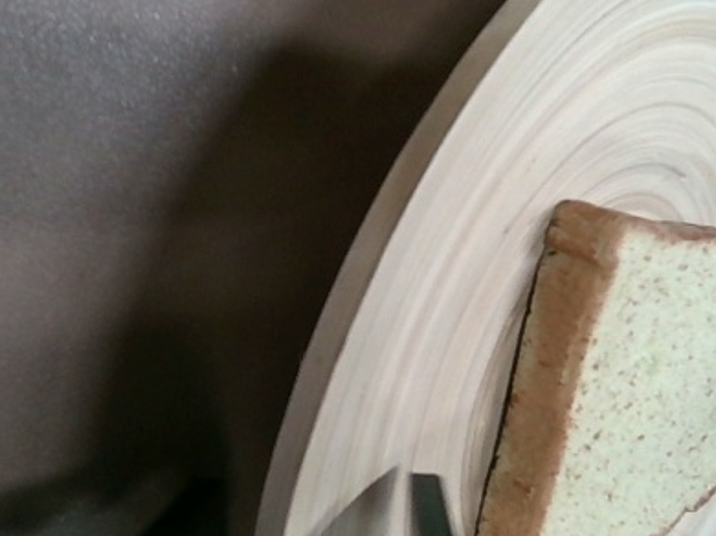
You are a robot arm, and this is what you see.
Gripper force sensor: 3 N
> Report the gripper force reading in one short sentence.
The gripper force sensor reads 3 N.
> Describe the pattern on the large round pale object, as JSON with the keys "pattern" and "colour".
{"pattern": "concentric curved lines", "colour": "pale beige"}
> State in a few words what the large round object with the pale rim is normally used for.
Holding or serving food.
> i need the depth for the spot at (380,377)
12.7 centimeters
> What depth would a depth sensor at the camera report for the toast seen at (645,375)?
19.3 centimeters
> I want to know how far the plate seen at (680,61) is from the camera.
18.6 centimeters
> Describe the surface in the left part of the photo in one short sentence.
It is a dark, greyish-brown surface with a shadow across it.
